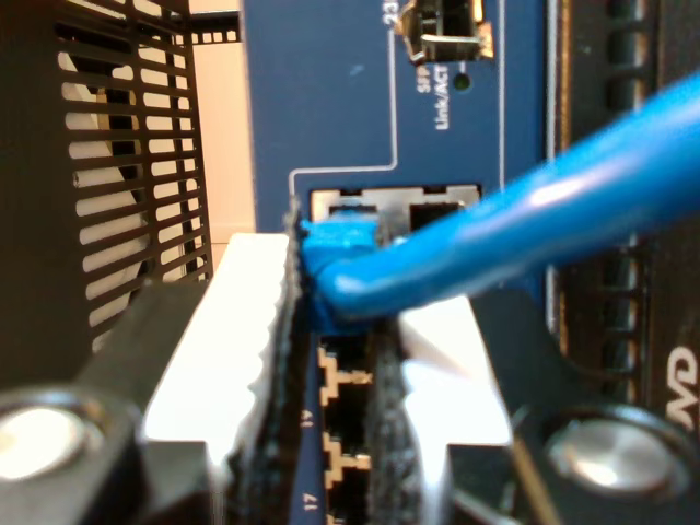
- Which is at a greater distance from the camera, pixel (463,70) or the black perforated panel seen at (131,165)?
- The black perforated panel seen at (131,165)
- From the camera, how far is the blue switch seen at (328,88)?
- Around 4.1 inches
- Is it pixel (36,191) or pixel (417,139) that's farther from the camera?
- Pixel (36,191)
